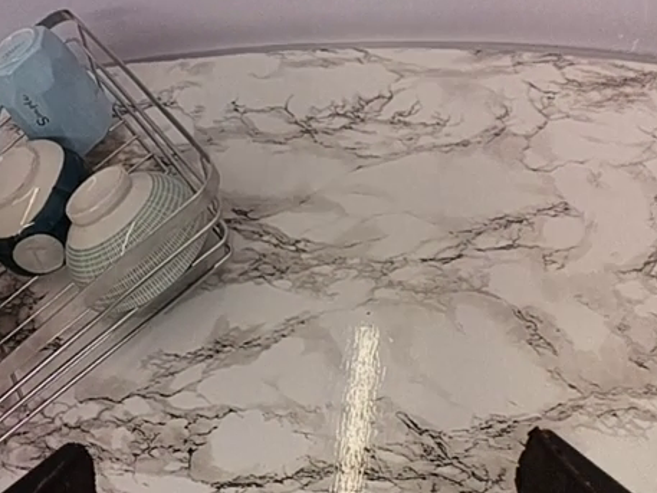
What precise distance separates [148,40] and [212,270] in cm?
31.6

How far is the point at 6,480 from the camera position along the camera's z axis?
0.294m

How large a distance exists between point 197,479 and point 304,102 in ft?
1.046

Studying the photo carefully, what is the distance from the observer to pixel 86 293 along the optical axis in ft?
0.953

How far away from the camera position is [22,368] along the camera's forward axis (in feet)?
1.113

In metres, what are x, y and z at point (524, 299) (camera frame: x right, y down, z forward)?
(0.133, 0.037, 0.320)

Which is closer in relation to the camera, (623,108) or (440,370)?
(440,370)

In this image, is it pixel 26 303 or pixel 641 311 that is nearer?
pixel 641 311

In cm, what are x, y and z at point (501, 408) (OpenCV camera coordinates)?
(10.9, 10.2, 28.8)

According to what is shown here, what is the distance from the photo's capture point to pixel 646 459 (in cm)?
25.6

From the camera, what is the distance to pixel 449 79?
42.3cm

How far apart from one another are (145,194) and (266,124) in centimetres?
16.2

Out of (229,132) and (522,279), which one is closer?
(522,279)

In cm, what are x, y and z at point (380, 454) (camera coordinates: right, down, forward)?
(3.3, 12.8, 28.5)

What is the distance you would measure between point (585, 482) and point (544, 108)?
388 mm

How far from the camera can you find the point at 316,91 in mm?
434

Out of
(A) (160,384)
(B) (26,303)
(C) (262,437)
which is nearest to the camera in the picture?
(C) (262,437)

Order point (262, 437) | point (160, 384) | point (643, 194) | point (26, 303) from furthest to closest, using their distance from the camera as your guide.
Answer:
point (26, 303) → point (643, 194) → point (160, 384) → point (262, 437)

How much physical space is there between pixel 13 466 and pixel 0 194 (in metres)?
0.208

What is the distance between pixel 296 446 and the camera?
0.294 m

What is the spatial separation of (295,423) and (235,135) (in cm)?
24.8

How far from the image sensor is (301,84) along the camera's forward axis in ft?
1.447

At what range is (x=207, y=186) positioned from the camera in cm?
30.6
